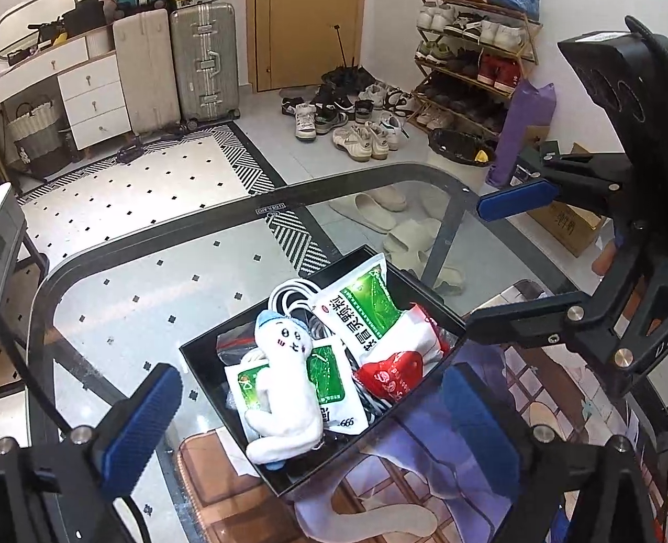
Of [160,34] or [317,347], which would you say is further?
[160,34]

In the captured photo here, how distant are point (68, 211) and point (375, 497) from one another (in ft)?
4.998

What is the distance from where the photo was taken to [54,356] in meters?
0.246

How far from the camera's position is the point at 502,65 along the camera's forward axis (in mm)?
1102

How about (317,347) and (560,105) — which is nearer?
(317,347)

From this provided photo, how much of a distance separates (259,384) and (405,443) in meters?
0.136

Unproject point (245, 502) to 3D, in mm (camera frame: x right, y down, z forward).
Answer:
(-61, 168, 181)

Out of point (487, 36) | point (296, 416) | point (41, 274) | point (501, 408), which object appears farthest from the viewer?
point (487, 36)

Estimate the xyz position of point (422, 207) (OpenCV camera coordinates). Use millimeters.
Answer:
(153, -110, 531)

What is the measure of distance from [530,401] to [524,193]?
204 mm

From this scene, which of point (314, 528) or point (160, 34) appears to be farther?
point (160, 34)

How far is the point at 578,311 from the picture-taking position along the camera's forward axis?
94 mm

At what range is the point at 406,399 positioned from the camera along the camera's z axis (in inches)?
7.30

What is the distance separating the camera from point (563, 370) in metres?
0.277

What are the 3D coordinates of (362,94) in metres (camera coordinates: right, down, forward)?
(0.198, -1.149, 1.861)

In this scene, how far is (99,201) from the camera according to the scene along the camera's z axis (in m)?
1.088

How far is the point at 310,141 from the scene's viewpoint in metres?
1.493

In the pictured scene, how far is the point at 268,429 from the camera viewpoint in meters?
0.149

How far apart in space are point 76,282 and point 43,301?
2.18 inches

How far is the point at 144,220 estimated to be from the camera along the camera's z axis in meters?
1.021

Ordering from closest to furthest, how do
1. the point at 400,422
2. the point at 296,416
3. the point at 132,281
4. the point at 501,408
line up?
the point at 501,408
the point at 296,416
the point at 400,422
the point at 132,281

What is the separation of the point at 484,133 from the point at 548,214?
563 mm

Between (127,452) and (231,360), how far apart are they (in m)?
0.141
